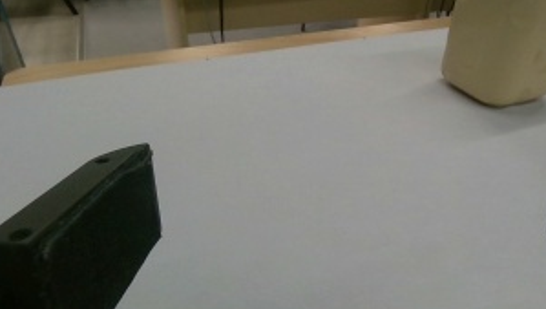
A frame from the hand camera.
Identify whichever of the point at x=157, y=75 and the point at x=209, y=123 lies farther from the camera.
the point at x=157, y=75
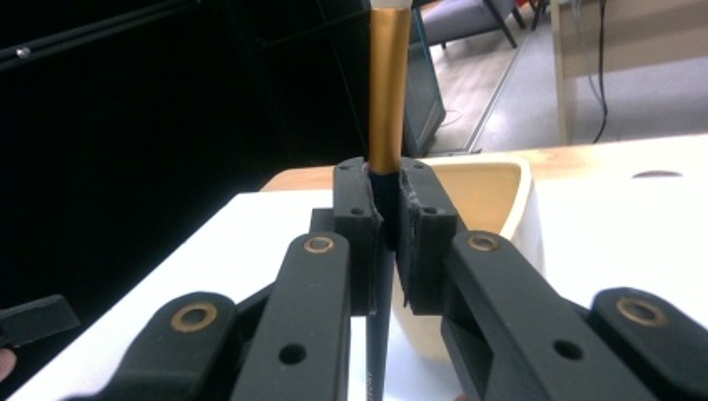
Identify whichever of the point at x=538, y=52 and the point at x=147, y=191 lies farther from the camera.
the point at x=538, y=52
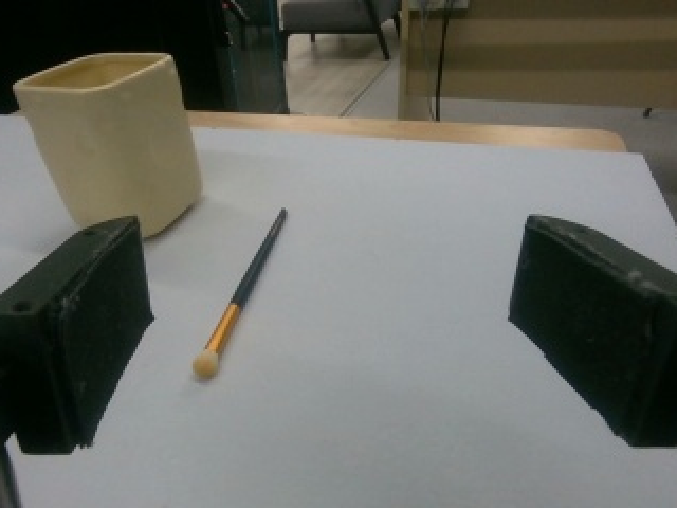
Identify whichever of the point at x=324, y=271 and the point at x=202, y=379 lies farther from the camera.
the point at x=324, y=271
